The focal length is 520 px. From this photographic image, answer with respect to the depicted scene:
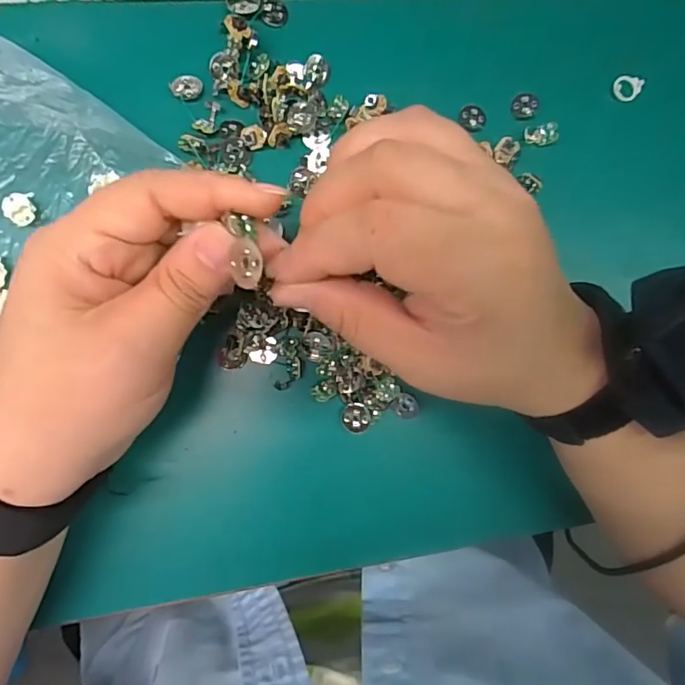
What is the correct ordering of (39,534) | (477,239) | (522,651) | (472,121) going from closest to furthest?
(477,239) < (39,534) < (522,651) < (472,121)

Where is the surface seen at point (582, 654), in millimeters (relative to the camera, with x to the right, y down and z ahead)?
(116, 151, 250)

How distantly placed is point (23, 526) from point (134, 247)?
0.344 feet

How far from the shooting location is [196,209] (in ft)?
0.546

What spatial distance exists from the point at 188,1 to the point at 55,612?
1.056ft

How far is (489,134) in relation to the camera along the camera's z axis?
285 mm

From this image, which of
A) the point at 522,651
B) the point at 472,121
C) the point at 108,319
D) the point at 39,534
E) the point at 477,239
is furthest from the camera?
the point at 472,121

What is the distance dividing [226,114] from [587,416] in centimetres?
22.5

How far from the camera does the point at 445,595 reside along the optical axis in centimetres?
30.4

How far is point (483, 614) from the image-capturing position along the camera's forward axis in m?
0.288

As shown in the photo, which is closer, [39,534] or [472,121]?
[39,534]

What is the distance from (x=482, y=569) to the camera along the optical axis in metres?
0.325

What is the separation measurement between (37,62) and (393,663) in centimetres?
31.1

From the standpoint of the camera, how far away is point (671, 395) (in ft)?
0.564

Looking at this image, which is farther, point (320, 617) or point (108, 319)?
point (320, 617)

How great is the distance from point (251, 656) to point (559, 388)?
0.196 meters

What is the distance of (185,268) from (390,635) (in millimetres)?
212

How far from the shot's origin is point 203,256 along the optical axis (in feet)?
0.558

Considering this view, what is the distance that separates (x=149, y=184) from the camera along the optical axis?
0.163m

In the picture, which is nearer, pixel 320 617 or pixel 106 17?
pixel 106 17

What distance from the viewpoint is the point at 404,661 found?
0.242 metres

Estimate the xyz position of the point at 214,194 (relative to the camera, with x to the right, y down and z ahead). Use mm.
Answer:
(-41, -47, 165)

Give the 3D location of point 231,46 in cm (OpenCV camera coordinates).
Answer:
(-5.7, -15.1, 26.4)
